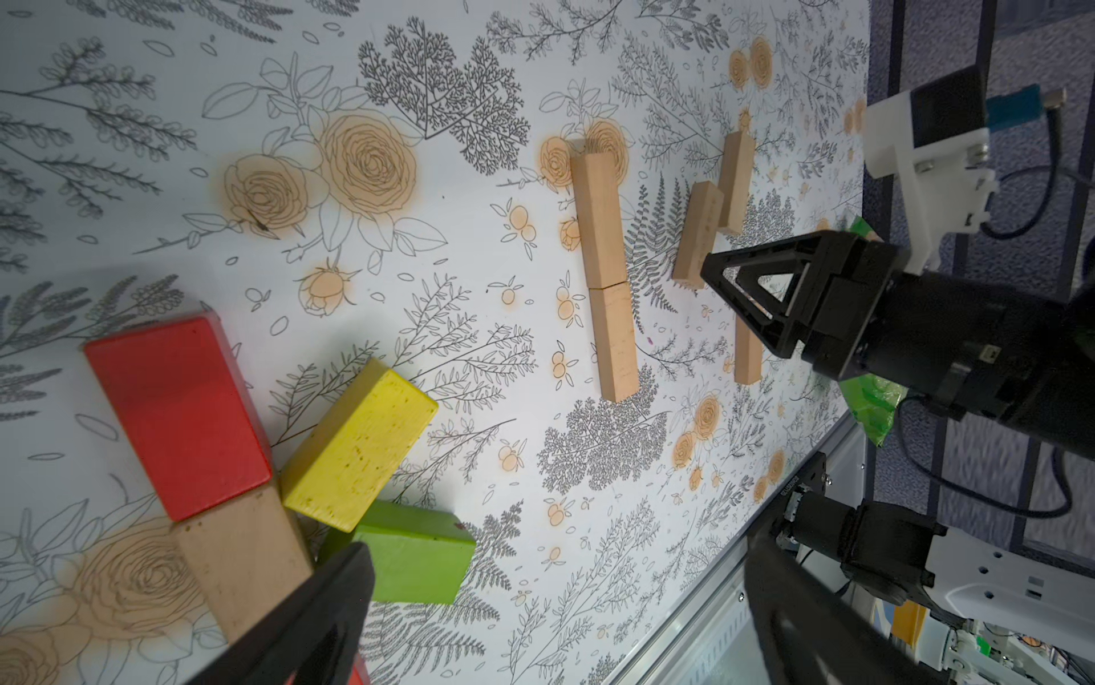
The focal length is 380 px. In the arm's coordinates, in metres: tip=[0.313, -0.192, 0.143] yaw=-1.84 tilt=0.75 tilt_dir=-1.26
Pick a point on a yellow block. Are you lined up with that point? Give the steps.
Yellow block: pixel (336, 474)
Where the gripper would land if lowered vertically: (421, 446)
Error right in the picture ≈ -0.033 m
Error up in the picture ≈ -0.004 m
Picture right, in the arm's axes = (cos(yaw), sin(yaw)) = (cos(-1.84), sin(-1.84)) = (-0.266, -0.964)
Picture up, in the arm's axes = (-sin(yaw), cos(yaw)) = (0.964, -0.266)
Move = error right × picture right + error up × picture up = -0.033 × (-0.266, -0.964) + (-0.004) × (0.964, -0.266) = (0.005, 0.033) m
New position = tip + move = (0.313, -0.192) + (0.005, 0.033) = (0.318, -0.159) m
Distance to move = √(0.005² + 0.033²) = 0.033 m
Lined up (within 0.02 m)? 0.033 ≥ 0.02, so no
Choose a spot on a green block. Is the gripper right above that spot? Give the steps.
Green block: pixel (420, 543)
Where the gripper would land if lowered vertically: (421, 446)
Error right in the picture ≈ -0.001 m
Error up in the picture ≈ -0.043 m
Picture right, in the arm's axes = (cos(yaw), sin(yaw)) = (cos(-1.84), sin(-1.84)) = (-0.266, -0.964)
Picture up, in the arm's axes = (-sin(yaw), cos(yaw)) = (0.964, -0.266)
Move = error right × picture right + error up × picture up = -0.001 × (-0.266, -0.964) + (-0.043) × (0.964, -0.266) = (-0.041, 0.012) m
New position = tip + move = (0.313, -0.192) + (-0.041, 0.012) = (0.272, -0.180) m
Distance to move = √((-0.041)² + 0.012²) = 0.043 m
Lined up (within 0.02 m)? 0.043 ≥ 0.02, so no
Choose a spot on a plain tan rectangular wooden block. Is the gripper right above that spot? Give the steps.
Plain tan rectangular wooden block: pixel (241, 543)
Where the gripper would land if lowered vertically: (421, 446)
Error right in the picture ≈ -0.063 m
Error up in the picture ≈ -0.019 m
Picture right, in the arm's axes = (cos(yaw), sin(yaw)) = (cos(-1.84), sin(-1.84)) = (-0.266, -0.964)
Picture up, in the arm's axes = (-sin(yaw), cos(yaw)) = (0.964, -0.266)
Move = error right × picture right + error up × picture up = -0.063 × (-0.266, -0.964) + (-0.019) × (0.964, -0.266) = (-0.002, 0.066) m
New position = tip + move = (0.313, -0.192) + (-0.002, 0.066) = (0.311, -0.126) m
Distance to move = √((-0.002)² + 0.066²) = 0.066 m
Lined up (within 0.02 m)? 0.066 ≥ 0.02, so no
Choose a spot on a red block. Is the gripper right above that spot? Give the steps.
Red block: pixel (165, 367)
Where the gripper would land if lowered vertically: (421, 446)
Error right in the picture ≈ -0.077 m
Error up in the picture ≈ 0.040 m
Picture right, in the arm's axes = (cos(yaw), sin(yaw)) = (cos(-1.84), sin(-1.84)) = (-0.266, -0.964)
Picture up, in the arm's axes = (-sin(yaw), cos(yaw)) = (0.964, -0.266)
Move = error right × picture right + error up × picture up = -0.077 × (-0.266, -0.964) + 0.040 × (0.964, -0.266) = (0.059, 0.064) m
New position = tip + move = (0.313, -0.192) + (0.059, 0.064) = (0.372, -0.128) m
Distance to move = √(0.059² + 0.064²) = 0.087 m
Lined up (within 0.02 m)? 0.087 ≥ 0.02, so no
